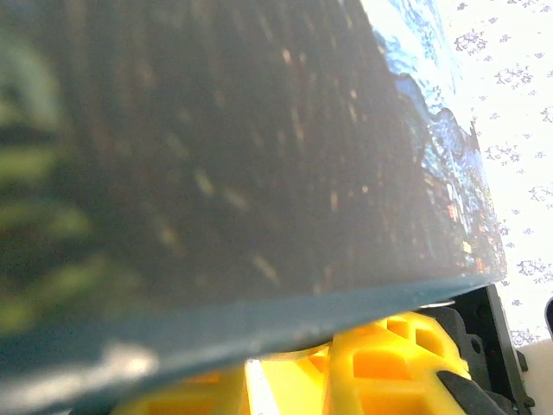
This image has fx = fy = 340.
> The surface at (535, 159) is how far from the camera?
50.4 centimetres.
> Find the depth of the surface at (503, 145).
52.6 centimetres.
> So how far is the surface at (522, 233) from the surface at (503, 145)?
14.0 centimetres.
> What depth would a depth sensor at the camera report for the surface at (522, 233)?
52.1 centimetres.
